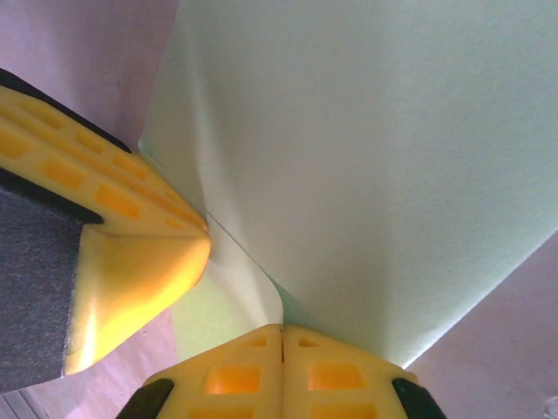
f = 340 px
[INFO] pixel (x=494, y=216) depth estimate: 0.063 m
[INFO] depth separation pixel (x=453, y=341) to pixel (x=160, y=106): 0.030 m
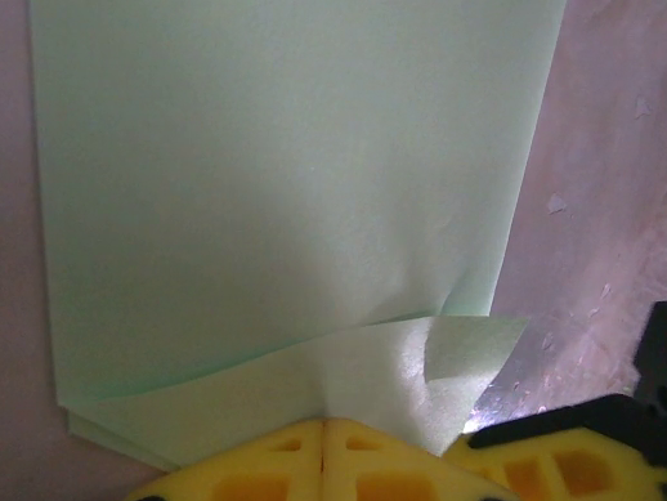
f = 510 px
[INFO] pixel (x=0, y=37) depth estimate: 0.042 m
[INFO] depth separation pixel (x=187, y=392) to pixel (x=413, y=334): 0.036 m
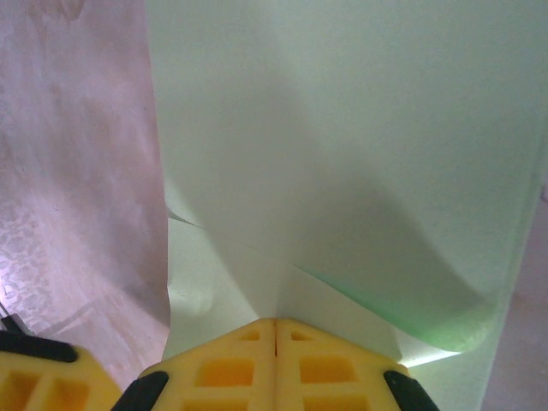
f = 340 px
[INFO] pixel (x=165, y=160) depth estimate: 0.111 m
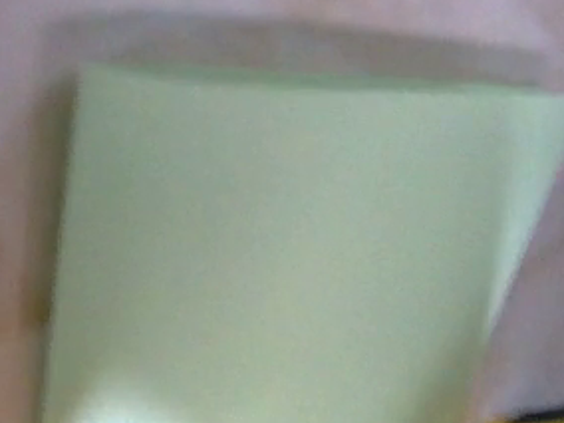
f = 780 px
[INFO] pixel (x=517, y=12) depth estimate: 0.136 m
